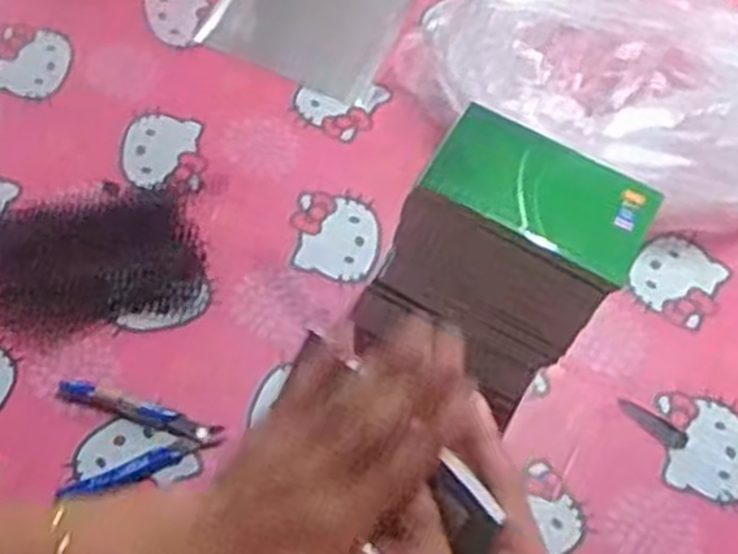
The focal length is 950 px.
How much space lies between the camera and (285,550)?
0.426m

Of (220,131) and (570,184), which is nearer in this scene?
(570,184)

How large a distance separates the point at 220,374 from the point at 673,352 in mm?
359

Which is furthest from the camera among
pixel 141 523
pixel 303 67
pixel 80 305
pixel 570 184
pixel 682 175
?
pixel 303 67

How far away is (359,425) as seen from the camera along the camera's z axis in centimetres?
42.6

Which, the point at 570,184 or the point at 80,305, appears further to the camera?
the point at 80,305

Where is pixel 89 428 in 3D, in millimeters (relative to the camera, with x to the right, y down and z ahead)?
(-205, 111, 675)

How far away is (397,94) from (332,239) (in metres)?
0.168

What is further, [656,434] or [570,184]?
[656,434]

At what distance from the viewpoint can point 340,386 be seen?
1.424 ft

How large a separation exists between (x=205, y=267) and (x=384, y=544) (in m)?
0.364

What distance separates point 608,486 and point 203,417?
0.990 feet

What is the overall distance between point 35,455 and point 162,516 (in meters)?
0.241

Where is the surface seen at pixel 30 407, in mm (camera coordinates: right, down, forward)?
(-250, 97, 677)

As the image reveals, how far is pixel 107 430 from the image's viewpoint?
677 mm

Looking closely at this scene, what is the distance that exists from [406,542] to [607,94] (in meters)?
0.533

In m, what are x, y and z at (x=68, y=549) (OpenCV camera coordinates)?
(-0.145, 0.132, 0.443)

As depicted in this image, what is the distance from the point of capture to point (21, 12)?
85.6cm

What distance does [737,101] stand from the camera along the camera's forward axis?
0.761 metres

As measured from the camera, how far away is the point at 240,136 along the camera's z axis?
0.823 meters

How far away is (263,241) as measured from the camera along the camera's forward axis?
771 mm

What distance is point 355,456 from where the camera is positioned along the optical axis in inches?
16.69

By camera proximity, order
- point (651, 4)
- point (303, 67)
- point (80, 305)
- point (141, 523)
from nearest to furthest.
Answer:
point (141, 523), point (80, 305), point (651, 4), point (303, 67)
